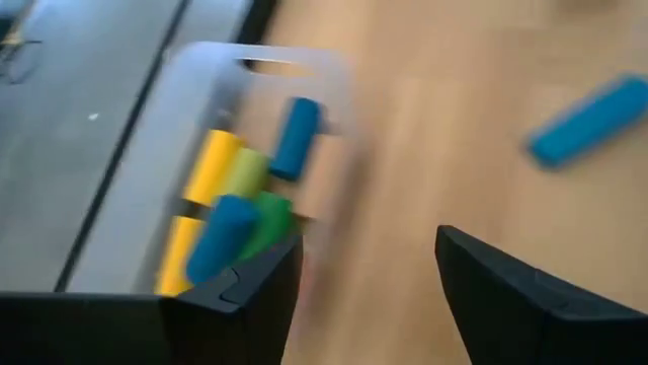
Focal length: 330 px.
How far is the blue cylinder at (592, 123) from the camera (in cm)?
20.4
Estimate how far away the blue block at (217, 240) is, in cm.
22.3
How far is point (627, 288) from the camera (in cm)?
19.0
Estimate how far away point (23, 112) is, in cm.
168.7
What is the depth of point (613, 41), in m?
0.230
